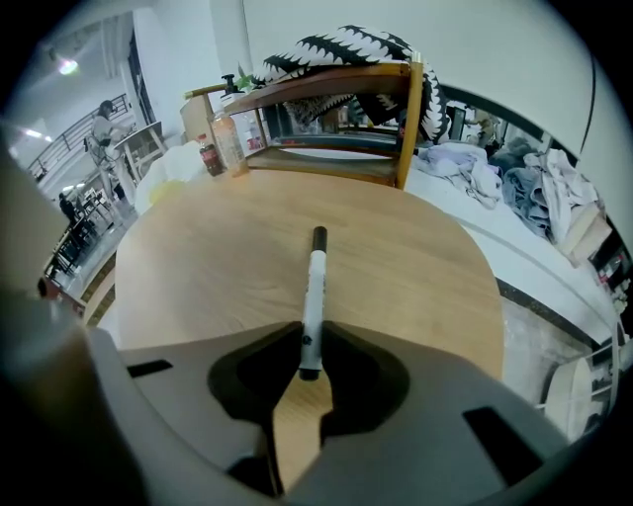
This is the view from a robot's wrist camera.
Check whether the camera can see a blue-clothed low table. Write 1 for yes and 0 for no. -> 0
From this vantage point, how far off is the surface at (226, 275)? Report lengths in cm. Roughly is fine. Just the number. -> 17
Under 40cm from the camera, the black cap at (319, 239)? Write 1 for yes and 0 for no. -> 1
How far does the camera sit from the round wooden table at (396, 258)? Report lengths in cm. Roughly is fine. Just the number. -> 16
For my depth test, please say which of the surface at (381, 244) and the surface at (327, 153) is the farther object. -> surface at (327, 153)
